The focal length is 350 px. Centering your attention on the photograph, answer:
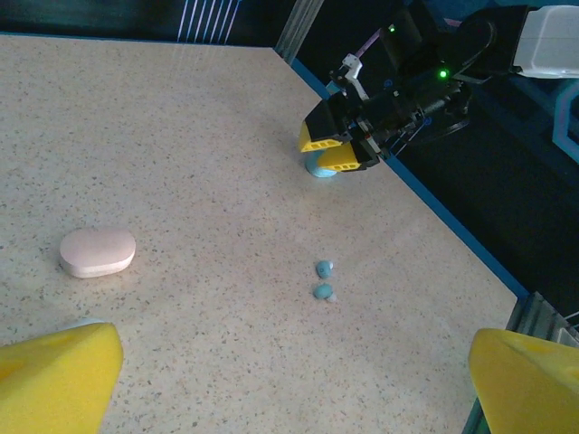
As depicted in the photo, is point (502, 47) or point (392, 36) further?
point (392, 36)

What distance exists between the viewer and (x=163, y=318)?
0.313 meters

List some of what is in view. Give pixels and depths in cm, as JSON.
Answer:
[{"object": "wireless bluetooth earbuds", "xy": [324, 269], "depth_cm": 42.4}]

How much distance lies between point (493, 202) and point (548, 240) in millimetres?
107

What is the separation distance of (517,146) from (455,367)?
0.392 m

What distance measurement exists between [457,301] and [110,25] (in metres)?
0.681

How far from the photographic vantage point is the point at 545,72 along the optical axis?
1.071 ft

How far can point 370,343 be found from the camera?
1.313ft

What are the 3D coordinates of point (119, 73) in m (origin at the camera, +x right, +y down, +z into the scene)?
(-0.242, -0.204, 0.498)

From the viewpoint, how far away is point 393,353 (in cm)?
40.6

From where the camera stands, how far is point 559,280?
0.610m

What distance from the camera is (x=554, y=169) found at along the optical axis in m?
0.571

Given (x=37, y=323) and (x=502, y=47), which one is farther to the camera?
(x=502, y=47)

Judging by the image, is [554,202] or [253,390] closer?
[253,390]

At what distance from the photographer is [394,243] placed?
539 millimetres

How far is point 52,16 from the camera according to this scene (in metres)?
0.489

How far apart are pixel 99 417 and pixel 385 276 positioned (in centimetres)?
43.9

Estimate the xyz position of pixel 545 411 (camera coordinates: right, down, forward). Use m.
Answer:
(0.049, 0.037, 0.066)
